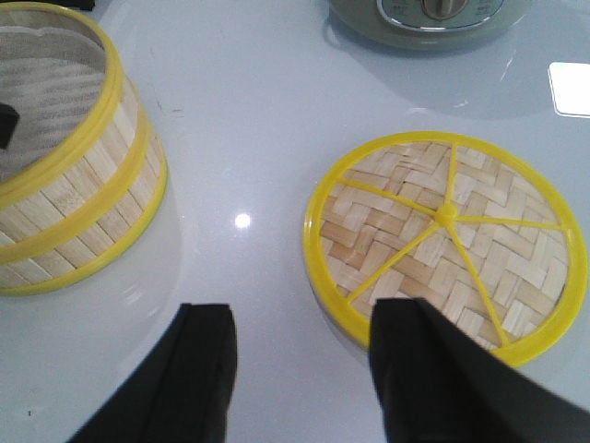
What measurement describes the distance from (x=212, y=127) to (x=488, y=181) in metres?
0.271

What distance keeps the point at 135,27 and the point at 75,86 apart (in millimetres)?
227

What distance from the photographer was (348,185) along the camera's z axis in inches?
15.53

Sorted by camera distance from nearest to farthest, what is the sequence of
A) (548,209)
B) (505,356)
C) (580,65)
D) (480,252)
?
(505,356) → (480,252) → (548,209) → (580,65)

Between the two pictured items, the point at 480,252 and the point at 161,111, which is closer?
the point at 480,252

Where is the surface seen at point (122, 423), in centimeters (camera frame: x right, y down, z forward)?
(-2.6, 3.2, 7.0)

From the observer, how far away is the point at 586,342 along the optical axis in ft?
1.108

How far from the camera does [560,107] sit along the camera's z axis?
46.1 centimetres

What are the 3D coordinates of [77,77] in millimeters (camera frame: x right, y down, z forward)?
(-182, -114, 389)

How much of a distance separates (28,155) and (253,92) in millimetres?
236

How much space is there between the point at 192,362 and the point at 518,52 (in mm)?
541

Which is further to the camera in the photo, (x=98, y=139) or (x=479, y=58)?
(x=479, y=58)

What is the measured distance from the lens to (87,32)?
1.256 ft

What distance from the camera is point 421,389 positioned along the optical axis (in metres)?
0.083

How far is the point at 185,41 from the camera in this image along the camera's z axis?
55.4cm

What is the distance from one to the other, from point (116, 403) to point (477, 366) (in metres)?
0.061

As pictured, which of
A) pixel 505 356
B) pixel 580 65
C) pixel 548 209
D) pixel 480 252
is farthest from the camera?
pixel 580 65

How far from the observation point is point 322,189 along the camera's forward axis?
40.1 cm

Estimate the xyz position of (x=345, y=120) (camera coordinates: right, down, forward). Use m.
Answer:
(0.055, -0.093, 0.470)

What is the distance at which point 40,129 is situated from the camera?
0.360 m

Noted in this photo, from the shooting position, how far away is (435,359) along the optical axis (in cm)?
8.9

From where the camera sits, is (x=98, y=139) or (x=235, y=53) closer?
(x=98, y=139)

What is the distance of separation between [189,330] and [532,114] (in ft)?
1.522
